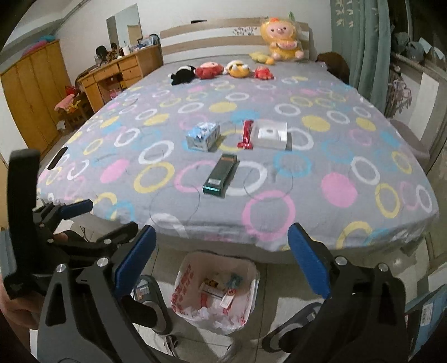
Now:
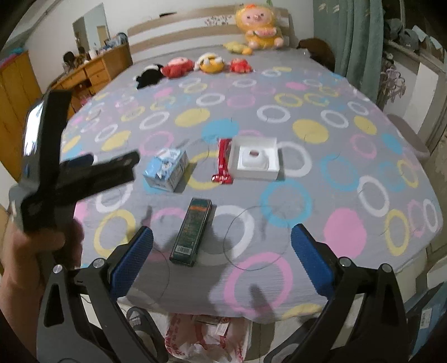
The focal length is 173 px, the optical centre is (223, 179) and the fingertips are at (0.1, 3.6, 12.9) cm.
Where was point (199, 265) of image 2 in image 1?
[224, 194]
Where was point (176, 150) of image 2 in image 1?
[213, 123]
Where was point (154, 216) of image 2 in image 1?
[190, 166]
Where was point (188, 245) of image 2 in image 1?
[218, 178]
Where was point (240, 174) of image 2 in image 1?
[259, 144]
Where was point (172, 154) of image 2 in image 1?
[209, 125]
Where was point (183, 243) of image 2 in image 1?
[214, 177]
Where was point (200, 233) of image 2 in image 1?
[227, 174]
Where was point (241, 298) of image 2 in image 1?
[255, 221]
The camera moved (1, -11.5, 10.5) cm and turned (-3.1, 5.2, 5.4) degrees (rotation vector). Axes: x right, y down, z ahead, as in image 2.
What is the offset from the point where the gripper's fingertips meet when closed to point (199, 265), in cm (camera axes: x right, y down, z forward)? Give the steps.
In image 1: (224, 194)
Lens distortion: too large to triangulate
Estimated depth ≈ 23.5 cm
Right of the camera ≈ -3.7 cm
Down from the camera ≈ 13.0 cm
Offset = (right, down, depth) − fingertips = (-3.7, 13.0, 23.5) − (0.1, 3.6, 12.9) = (-3.8, 9.4, 10.6) cm
Between the fingers? no
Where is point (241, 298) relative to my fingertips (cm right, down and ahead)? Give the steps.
In image 1: (255, 221)
Lens distortion: too large to triangulate
Estimated depth ≈ 20.2 cm
Right of the camera ≈ 2.6 cm
Down from the camera ≈ 17.0 cm
Offset = (right, down, depth) − fingertips = (2.6, 17.0, 20.2) − (0.1, 3.6, 12.9) = (2.5, 13.4, 7.3) cm
Between the fingers? no
